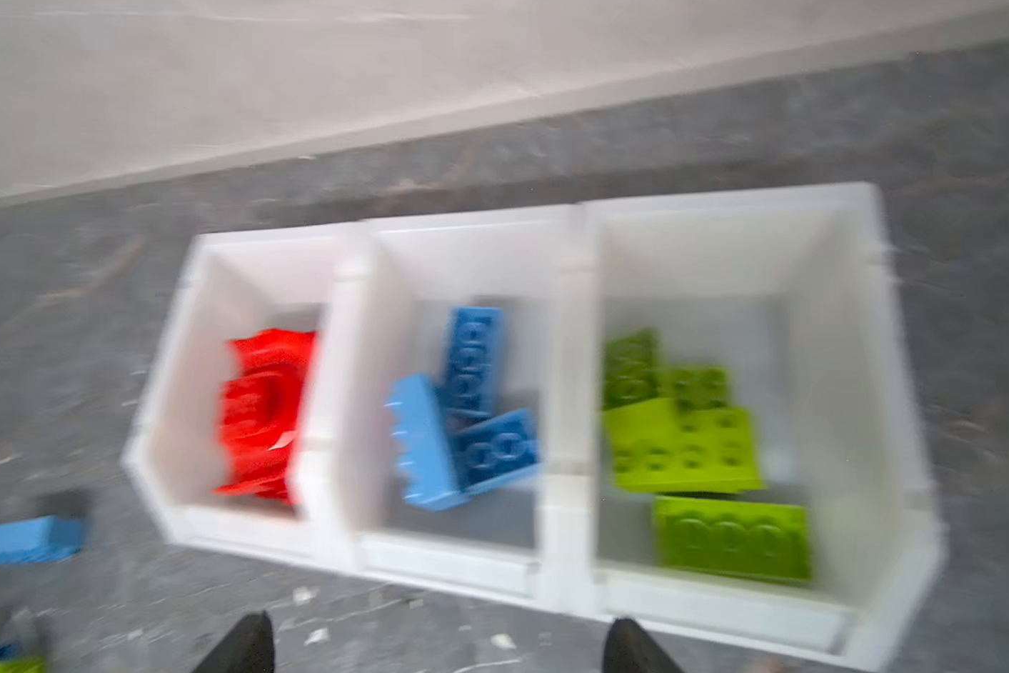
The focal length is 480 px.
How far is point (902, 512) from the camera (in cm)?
16.4
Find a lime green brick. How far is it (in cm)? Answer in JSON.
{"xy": [728, 538], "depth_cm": 22.7}
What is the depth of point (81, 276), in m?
0.475
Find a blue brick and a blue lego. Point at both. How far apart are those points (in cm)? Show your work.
Blue brick: pixel (48, 538), depth ≈ 33.6 cm
Blue lego: pixel (433, 487), depth ≈ 23.2 cm
Gap across the image ≈ 27.7 cm
Depth gap = 33.6 - 23.2 = 10.4 cm
Total distance = sqrt(gap across the image^2 + depth gap^2) = sqrt(27.7^2 + 10.4^2) = 29.6 cm
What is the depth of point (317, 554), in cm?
26.0
